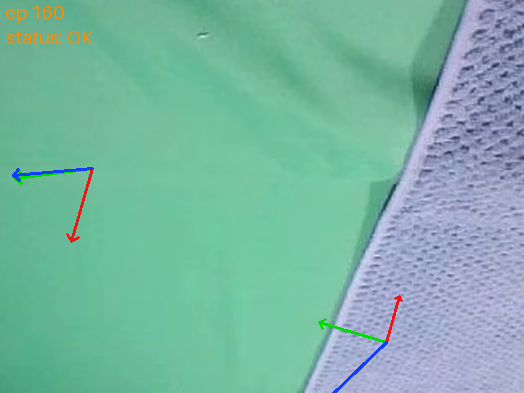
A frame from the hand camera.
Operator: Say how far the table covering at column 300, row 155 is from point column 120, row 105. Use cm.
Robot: The real-world distance between the table covering at column 300, row 155 and point column 120, row 105 is approximately 8.9 cm.
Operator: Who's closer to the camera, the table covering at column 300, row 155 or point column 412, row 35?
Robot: Of the table covering at column 300, row 155 and point column 412, row 35, the camera is closer to point column 412, row 35.
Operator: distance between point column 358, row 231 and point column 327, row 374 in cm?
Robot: Measured in 3D, the distance from point column 358, row 231 to point column 327, row 374 is 20.0 cm.
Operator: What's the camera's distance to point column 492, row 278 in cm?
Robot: Point column 492, row 278 has a depth from the camera of 48.3 cm.
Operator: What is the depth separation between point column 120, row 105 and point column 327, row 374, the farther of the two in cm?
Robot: How much farther point column 327, row 374 is than point column 120, row 105 from the camera: 25.9 cm.
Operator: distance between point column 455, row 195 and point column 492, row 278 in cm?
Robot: Straight-line distance, point column 455, row 195 to point column 492, row 278: 11.2 cm.
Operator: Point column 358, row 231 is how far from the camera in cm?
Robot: The range from the camera to point column 358, row 231 is 43.9 cm.
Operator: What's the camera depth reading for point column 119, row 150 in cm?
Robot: Point column 119, row 150 has a depth from the camera of 37.2 cm.
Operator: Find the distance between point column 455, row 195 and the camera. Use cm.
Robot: The camera depth at point column 455, row 195 is 39.3 cm.
